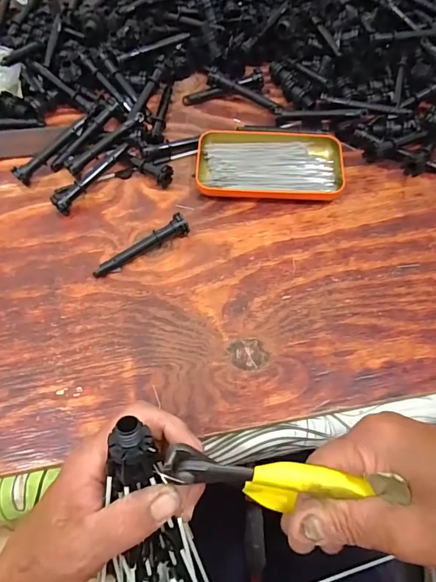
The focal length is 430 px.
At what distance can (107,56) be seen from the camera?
0.474 meters

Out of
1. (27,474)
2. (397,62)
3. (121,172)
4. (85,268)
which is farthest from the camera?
(397,62)

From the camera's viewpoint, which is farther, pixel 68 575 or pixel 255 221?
pixel 255 221

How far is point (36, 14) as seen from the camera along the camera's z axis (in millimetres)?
544

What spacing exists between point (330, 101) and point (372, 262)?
7.55 inches

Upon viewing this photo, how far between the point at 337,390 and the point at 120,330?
0.186 meters

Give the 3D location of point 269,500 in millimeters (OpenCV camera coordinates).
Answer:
(31, 125, 255)

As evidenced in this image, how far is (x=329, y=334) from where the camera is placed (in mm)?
363

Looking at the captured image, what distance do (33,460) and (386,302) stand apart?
31.6 cm

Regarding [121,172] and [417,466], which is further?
[121,172]

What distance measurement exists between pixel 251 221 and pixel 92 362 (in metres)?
0.199

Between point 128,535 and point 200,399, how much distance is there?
0.123 metres

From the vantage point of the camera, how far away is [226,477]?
0.242m

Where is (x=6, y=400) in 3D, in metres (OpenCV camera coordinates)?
(-0.167, 0.086, 0.337)

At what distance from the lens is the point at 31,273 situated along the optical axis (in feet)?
1.278

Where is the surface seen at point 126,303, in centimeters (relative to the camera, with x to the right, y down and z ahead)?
(-8.0, 1.1, 37.5)

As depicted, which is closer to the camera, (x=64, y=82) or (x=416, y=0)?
(x=64, y=82)

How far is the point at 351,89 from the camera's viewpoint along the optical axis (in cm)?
48.5

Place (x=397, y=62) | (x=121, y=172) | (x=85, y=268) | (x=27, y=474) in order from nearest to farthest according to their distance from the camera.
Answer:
1. (x=27, y=474)
2. (x=85, y=268)
3. (x=121, y=172)
4. (x=397, y=62)

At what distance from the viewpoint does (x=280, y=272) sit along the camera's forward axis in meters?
0.390

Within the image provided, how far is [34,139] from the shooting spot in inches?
18.01

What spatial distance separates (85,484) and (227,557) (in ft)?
1.129

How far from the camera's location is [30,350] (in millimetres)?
356
